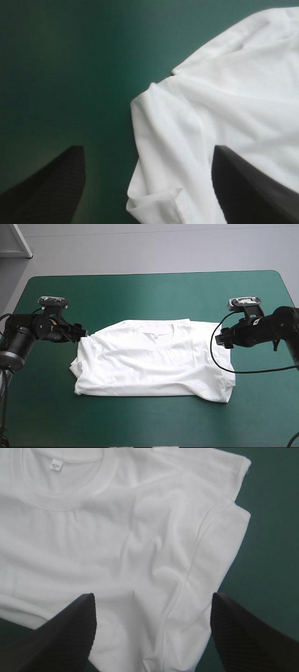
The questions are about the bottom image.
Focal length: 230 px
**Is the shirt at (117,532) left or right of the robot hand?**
left

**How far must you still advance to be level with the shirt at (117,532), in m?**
0.195 m

